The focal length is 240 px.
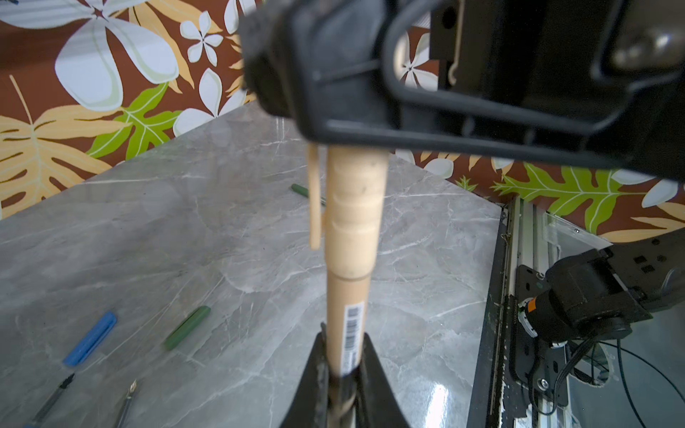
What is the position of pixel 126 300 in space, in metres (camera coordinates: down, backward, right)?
(0.113, -0.325, -0.291)

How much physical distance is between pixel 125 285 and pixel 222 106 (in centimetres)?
45.9

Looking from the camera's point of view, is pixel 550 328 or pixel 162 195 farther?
pixel 162 195

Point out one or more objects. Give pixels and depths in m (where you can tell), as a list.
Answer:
- tan cap [354,208]
- table [185,241]: 0.391 m
- tan pen [346,315]: 0.069 m

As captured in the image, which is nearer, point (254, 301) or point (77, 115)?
point (254, 301)

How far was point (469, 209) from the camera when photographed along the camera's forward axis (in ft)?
1.772

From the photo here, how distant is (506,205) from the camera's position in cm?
60.9

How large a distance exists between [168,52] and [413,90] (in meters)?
0.621

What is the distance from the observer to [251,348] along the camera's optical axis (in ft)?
1.025

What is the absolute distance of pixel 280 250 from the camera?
406 mm

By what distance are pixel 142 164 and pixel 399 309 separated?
549 mm

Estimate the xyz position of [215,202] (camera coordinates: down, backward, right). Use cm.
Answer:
(-1.5, -44.8, -23.4)

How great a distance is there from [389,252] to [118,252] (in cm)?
43.3

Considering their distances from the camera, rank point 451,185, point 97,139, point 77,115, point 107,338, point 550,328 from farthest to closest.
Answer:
1. point 451,185
2. point 97,139
3. point 77,115
4. point 550,328
5. point 107,338

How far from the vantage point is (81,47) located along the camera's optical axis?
0.366m

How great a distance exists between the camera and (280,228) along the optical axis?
1.424 feet

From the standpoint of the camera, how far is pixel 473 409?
1.011 feet

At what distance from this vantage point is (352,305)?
6.8 centimetres
